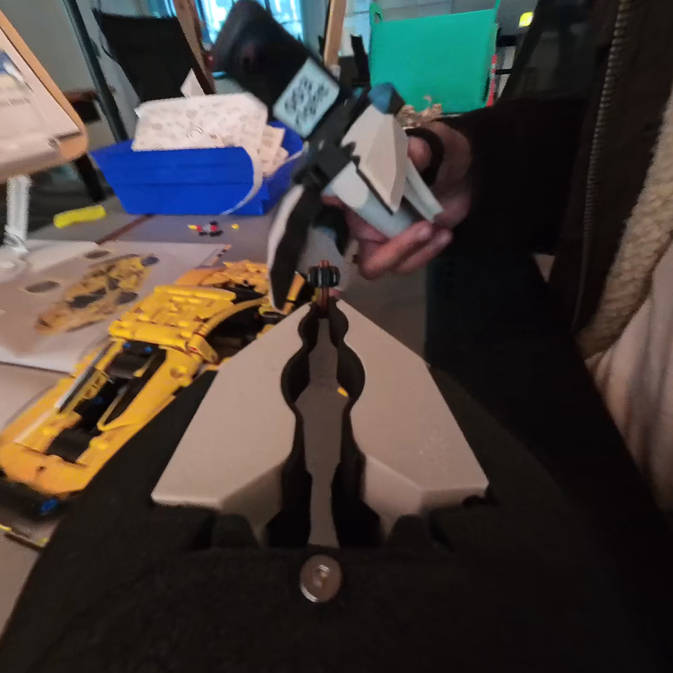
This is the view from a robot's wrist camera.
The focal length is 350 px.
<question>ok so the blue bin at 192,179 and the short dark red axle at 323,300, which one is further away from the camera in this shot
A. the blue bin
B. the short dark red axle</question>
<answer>A</answer>
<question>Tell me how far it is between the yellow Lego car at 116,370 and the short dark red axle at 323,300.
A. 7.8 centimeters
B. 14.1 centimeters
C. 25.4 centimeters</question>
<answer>B</answer>
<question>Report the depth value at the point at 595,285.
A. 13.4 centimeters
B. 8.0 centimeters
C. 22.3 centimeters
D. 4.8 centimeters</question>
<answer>C</answer>
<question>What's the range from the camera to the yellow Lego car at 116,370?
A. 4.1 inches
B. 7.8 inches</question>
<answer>B</answer>
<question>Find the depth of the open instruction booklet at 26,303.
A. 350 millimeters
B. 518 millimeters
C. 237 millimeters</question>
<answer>A</answer>
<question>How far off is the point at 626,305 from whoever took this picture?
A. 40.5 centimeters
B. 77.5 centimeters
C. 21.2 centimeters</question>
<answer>C</answer>
